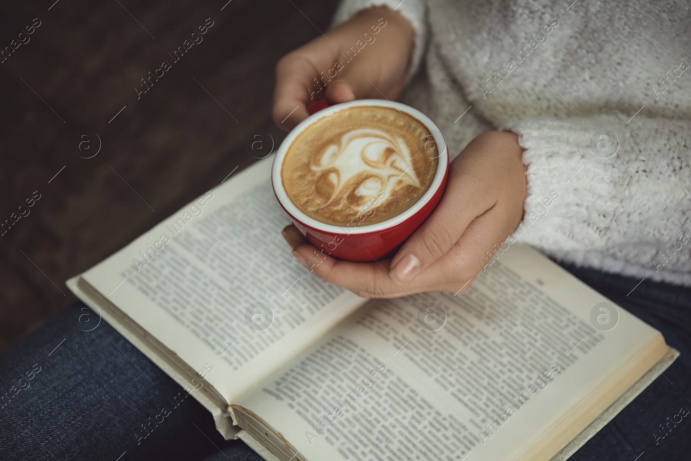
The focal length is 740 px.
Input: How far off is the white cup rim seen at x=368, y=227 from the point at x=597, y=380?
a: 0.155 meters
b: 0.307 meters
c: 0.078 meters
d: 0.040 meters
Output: a
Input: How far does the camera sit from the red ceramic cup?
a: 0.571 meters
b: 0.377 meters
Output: b
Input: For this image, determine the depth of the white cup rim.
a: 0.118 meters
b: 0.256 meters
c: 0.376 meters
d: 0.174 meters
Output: c
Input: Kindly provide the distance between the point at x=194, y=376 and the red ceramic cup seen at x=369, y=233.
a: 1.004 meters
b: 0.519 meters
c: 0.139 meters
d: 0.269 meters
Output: c
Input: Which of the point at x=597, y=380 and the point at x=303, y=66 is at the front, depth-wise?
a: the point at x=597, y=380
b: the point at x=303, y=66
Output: a
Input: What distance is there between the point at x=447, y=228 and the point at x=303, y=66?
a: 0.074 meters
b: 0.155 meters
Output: b
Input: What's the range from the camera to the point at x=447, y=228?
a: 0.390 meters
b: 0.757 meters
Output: a
